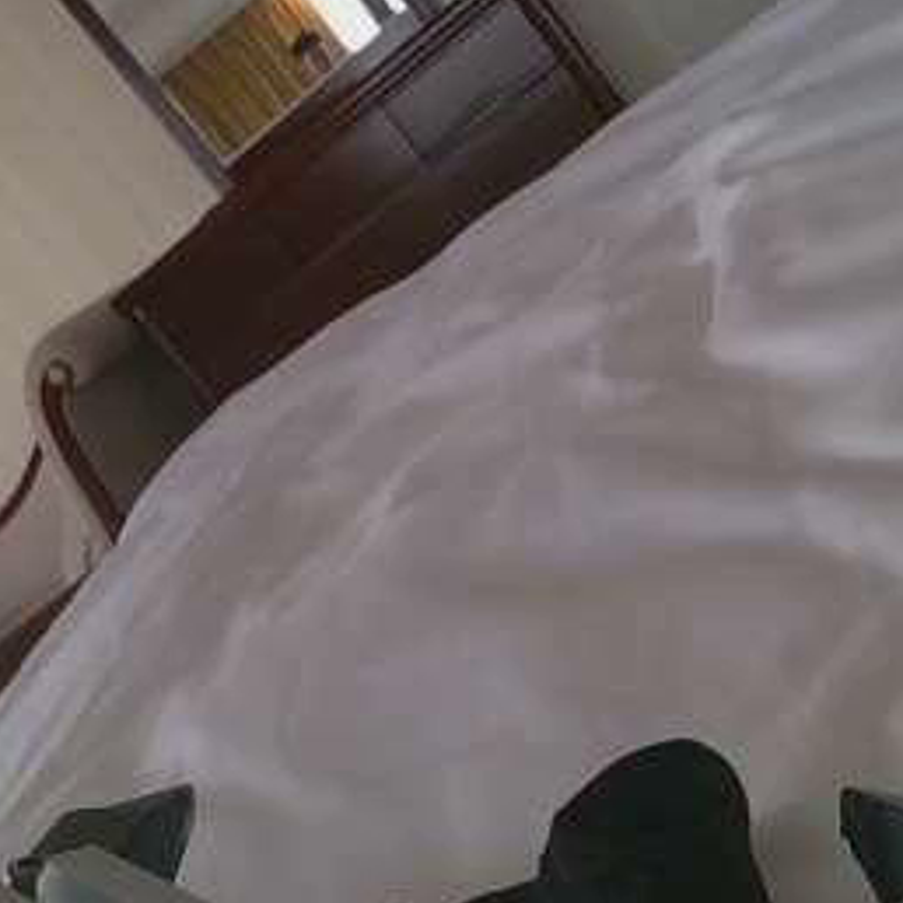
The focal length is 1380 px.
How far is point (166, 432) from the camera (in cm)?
325.7
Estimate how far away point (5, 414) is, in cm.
373.5
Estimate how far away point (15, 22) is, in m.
3.372
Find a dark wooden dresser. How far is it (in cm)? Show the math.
Location: (488, 96)
Endpoints: (57, 442), (564, 23)
Size in pixels = sqrt((564 - 57)^2 + (442 - 23)^2) = 658 px
Real size: about 138.2 cm
Distance from the camera = focal length * real size / size in pixels = 1380 * 138.2 / 658 = 289.8 cm
